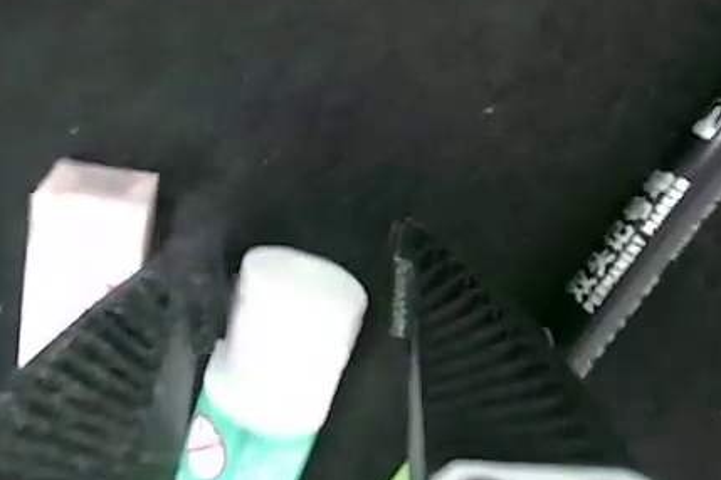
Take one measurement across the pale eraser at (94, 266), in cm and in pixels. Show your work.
Actual span ≈ 1.7 cm
Opposite edges: (26, 260), (135, 271)
Span in pixels = √((135 - 26)² + (271 - 260)²) = 110 px
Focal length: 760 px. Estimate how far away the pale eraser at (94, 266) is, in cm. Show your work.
Depth = focal length · actual span / span in pixels = 760 · 1.7 / 110 = 11.7 cm
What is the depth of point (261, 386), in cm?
12.1
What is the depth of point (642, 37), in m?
0.116
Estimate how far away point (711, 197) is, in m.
0.116
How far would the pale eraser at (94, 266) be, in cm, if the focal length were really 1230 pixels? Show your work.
Depth = focal length · actual span / span in pixels = 1230 · 1.7 / 110 = 19.0 cm
